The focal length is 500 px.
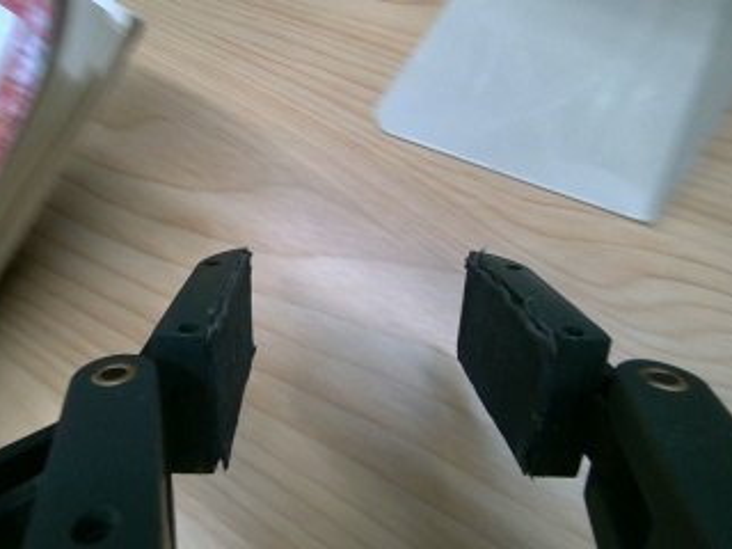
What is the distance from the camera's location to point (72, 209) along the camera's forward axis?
144 millimetres

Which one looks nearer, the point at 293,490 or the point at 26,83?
the point at 26,83

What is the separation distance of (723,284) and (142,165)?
6.45 inches

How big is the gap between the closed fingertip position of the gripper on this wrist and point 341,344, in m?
0.016

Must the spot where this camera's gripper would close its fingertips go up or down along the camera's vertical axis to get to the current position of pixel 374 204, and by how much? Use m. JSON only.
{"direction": "up", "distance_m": 0.026}

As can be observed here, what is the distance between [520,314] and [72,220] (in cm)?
13.0

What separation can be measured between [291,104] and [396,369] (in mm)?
94

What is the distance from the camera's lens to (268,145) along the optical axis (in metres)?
0.154

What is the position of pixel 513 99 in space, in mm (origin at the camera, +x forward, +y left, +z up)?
(160, -46, 55)

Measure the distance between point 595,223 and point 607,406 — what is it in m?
0.081

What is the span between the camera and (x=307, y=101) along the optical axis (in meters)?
0.162

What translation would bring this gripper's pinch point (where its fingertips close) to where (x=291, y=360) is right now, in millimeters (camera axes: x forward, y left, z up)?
(9, 16, -15)

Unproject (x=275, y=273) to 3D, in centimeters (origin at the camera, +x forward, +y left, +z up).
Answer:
(13.3, 2.5, 0.0)

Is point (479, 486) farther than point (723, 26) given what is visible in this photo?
No

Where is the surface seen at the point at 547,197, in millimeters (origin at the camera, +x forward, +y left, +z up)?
(144, -50, 21)

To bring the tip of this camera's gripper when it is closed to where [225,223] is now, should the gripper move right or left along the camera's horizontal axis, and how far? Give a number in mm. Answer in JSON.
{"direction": "left", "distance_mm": 38}

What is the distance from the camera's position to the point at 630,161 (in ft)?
0.485

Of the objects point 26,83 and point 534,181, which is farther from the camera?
point 534,181

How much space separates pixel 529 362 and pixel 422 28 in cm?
14.2

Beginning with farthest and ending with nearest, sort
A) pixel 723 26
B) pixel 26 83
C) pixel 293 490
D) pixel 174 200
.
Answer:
pixel 723 26 > pixel 174 200 > pixel 293 490 > pixel 26 83

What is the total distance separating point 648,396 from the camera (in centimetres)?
6.5

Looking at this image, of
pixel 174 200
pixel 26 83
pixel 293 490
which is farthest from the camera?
pixel 174 200

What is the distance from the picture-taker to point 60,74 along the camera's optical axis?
88mm

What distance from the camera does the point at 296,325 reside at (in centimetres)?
12.6

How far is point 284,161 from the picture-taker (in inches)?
5.94

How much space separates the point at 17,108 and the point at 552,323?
3.85 inches

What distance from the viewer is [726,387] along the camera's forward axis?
0.392 feet
